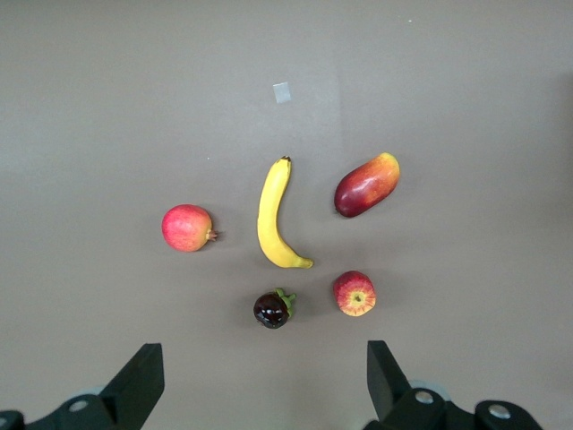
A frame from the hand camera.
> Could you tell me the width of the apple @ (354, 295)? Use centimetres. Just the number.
6.2
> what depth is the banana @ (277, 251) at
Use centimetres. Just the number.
57.1
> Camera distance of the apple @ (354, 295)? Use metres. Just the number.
0.539
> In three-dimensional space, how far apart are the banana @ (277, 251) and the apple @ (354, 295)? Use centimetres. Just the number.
14.1
